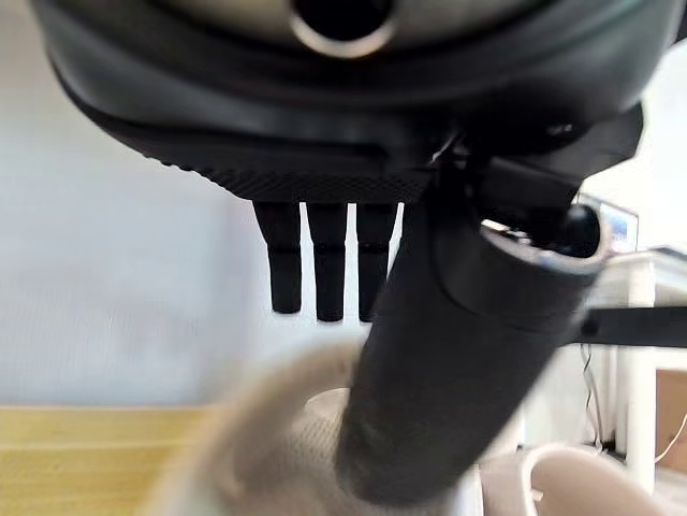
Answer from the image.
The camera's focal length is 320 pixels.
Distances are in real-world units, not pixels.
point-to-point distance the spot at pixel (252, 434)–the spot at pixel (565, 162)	5.7 inches
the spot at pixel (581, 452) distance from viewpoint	5.8 inches
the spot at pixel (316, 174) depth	2.7 inches
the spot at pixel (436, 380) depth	2.6 inches
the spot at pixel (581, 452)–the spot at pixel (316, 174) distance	6.8 inches
